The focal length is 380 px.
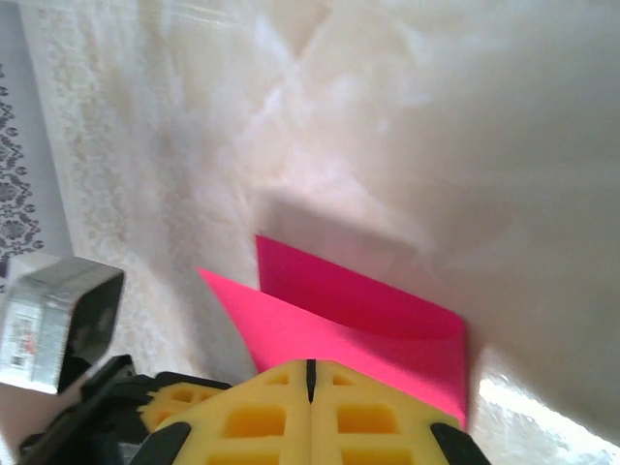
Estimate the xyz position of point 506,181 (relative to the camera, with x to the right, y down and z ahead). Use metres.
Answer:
(0.041, -0.012, 0.080)

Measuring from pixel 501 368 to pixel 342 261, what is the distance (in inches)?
2.14

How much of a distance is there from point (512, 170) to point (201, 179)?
0.15 meters

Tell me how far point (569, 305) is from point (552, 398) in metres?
0.02

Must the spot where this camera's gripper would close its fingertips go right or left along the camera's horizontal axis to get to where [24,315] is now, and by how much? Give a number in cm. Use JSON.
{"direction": "left", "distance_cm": 10.0}

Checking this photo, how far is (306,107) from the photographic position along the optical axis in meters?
0.12

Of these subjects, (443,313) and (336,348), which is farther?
(336,348)

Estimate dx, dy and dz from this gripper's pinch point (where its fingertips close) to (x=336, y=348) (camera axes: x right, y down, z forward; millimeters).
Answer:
(9, 4, 40)

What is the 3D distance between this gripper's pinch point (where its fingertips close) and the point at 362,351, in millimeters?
33

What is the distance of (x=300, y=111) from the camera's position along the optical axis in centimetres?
12.5

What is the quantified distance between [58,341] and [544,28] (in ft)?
0.54

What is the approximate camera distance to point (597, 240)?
0.228 ft

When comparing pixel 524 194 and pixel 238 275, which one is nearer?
pixel 524 194

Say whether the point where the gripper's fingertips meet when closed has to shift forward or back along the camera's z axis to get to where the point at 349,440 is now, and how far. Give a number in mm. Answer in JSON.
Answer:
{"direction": "back", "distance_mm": 34}

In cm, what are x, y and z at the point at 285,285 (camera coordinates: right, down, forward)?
(-1.0, 1.9, 15.1)

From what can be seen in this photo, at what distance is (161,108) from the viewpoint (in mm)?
213

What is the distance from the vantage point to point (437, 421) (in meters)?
0.06

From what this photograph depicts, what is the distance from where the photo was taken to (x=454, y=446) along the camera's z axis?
0.06m

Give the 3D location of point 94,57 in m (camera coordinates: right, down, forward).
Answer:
(-0.169, -0.140, 0.295)

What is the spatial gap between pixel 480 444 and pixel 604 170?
7.3 centimetres

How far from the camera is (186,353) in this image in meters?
0.27

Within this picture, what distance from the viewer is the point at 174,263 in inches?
9.75

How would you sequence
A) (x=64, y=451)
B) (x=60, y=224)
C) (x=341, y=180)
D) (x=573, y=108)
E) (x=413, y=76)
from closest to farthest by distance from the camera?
(x=573, y=108)
(x=413, y=76)
(x=341, y=180)
(x=64, y=451)
(x=60, y=224)

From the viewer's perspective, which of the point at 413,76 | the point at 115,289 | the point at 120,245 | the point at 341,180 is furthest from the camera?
the point at 120,245

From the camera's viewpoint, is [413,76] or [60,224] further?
[60,224]

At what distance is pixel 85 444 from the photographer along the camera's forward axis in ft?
0.49
